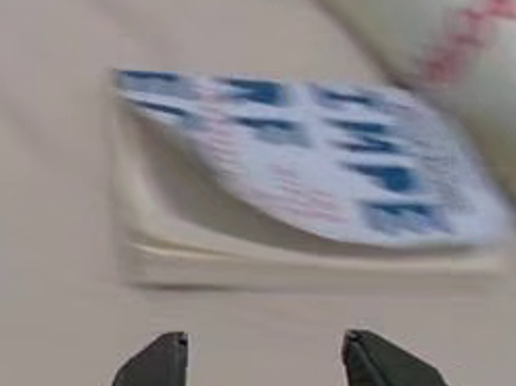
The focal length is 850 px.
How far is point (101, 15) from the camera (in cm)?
52.8
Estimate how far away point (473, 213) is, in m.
0.45
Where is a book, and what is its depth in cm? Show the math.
Pixel: (251, 182)
Edges: (113, 177), (496, 188)
Apparent span = √((496 − 113)² + (188 − 177)²) = 383 px
Actual span ≈ 21.0 cm
Depth = focal length × actual span / apparent span = 850 × 21.0 / 383 = 46.6 cm
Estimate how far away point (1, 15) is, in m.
0.51
